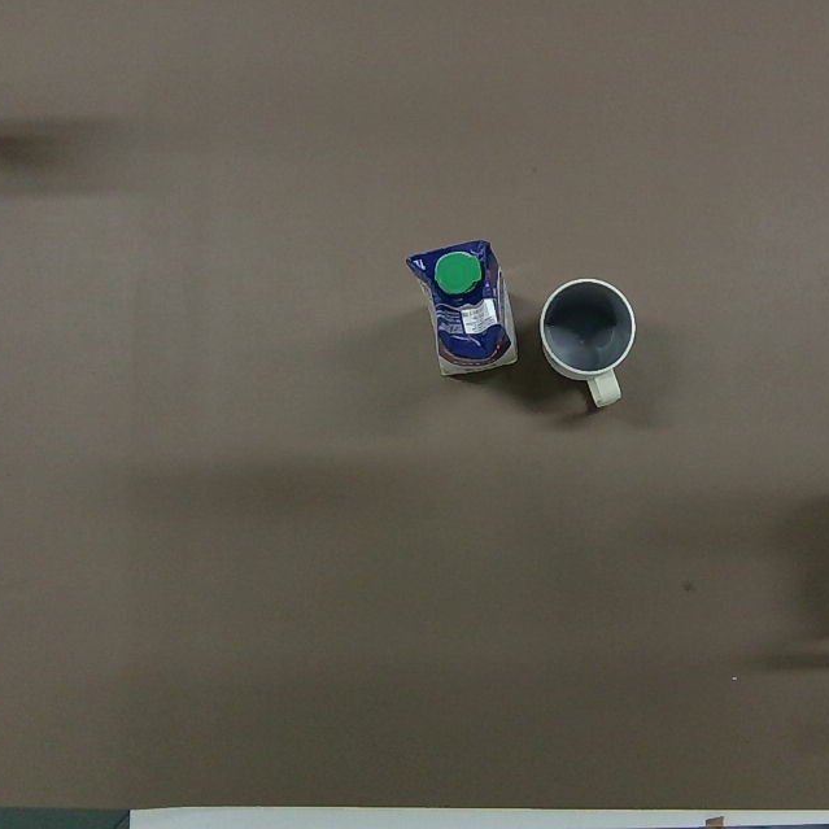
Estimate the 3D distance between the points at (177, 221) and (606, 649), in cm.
58.5
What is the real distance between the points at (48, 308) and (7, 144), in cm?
17.4
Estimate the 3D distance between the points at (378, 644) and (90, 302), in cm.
42.8
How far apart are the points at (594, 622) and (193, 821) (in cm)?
40.9
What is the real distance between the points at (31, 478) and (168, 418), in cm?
13.9
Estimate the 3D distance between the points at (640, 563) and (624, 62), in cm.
49.1
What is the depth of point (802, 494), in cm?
84.4
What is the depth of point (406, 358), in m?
0.857
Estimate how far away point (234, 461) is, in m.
0.848
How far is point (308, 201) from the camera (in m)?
0.876
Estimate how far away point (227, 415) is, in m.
0.851
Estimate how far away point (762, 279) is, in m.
0.862
